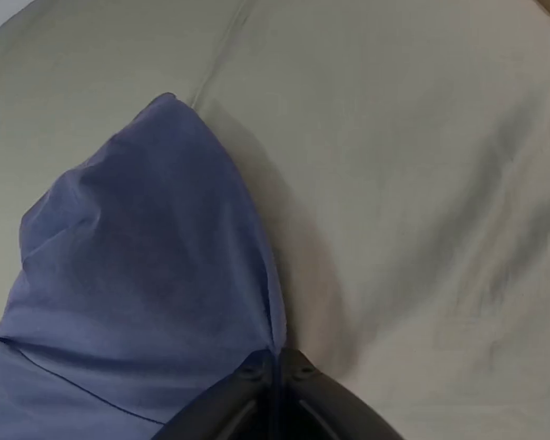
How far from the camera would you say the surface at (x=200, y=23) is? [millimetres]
214

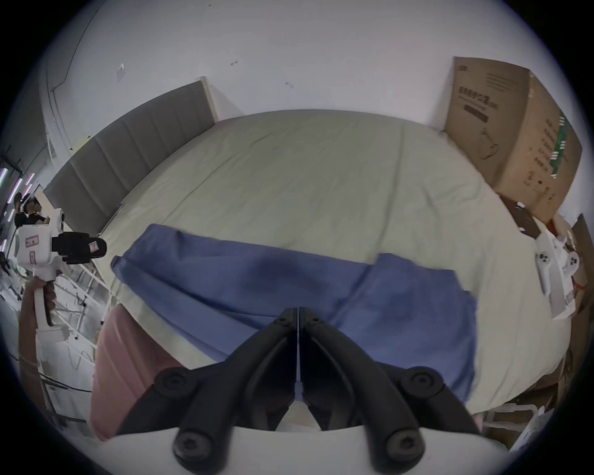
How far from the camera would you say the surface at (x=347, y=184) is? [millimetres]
358

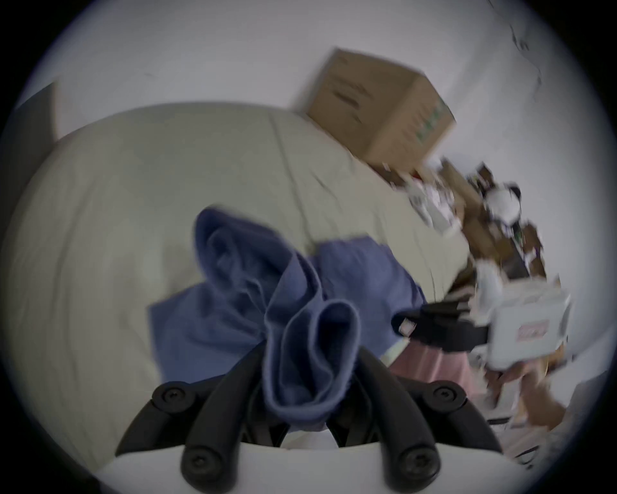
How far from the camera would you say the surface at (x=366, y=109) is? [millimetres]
616

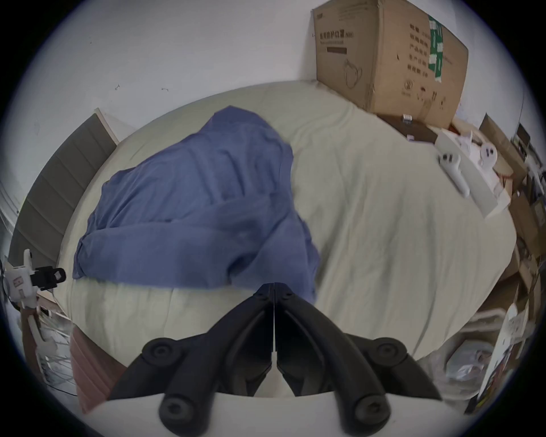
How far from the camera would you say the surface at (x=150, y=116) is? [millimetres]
739

